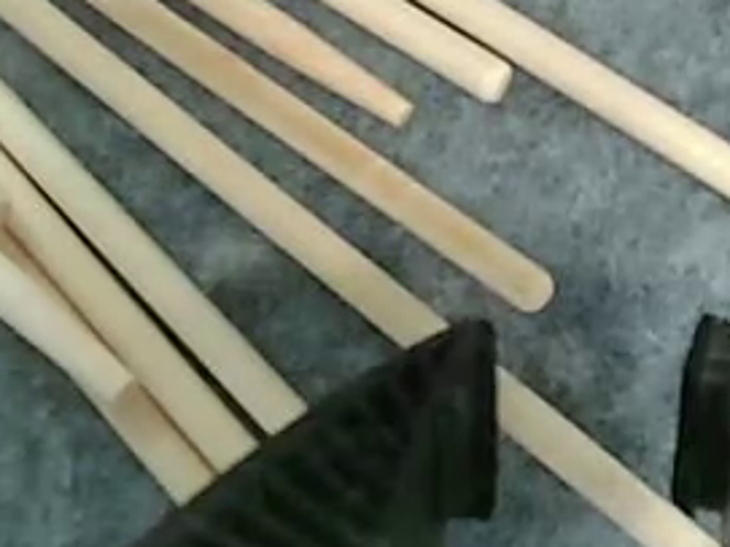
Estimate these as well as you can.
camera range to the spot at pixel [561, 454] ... 14.1 centimeters
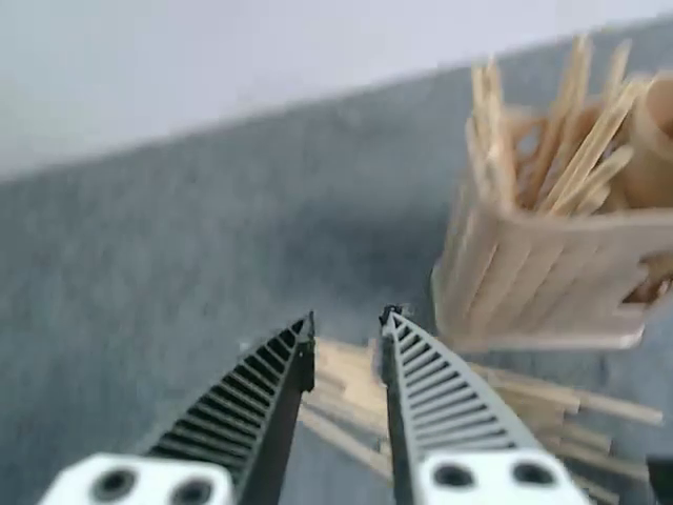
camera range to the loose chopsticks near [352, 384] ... 32.1 centimeters
